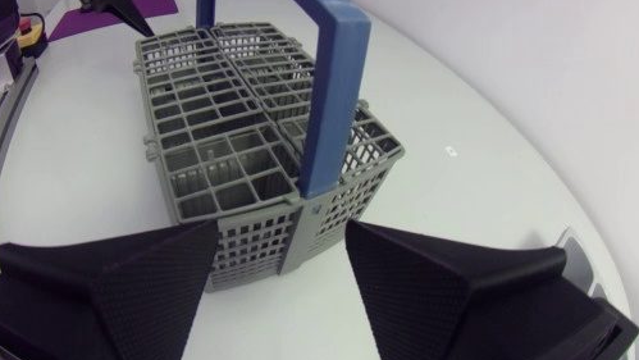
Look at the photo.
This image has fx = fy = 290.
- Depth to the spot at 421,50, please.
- 66.2 centimeters
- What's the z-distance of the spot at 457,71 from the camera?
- 62.1 centimeters
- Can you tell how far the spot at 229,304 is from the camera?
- 21.2 centimeters
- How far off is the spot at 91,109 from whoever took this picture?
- 30.2 centimeters
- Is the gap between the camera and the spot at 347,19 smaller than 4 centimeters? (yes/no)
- no
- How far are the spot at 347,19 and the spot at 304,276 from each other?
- 20.8 centimeters
